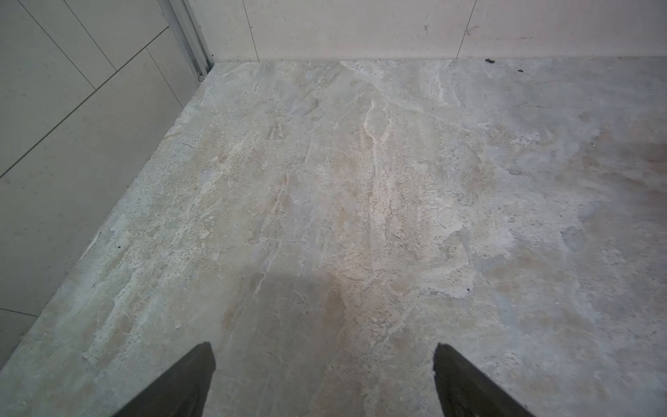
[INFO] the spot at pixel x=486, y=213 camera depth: 19.1 cm.
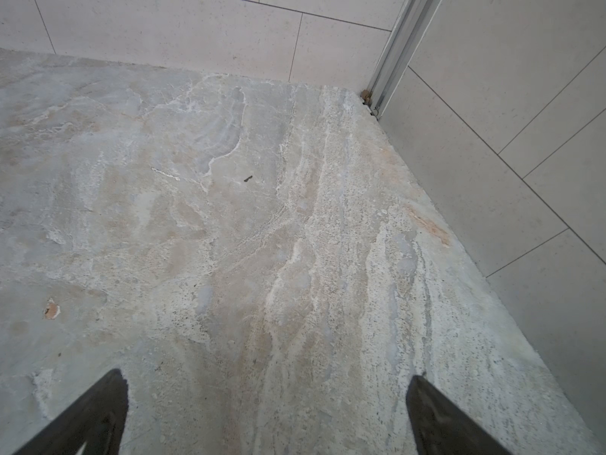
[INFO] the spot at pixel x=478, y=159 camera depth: 31.8 cm.
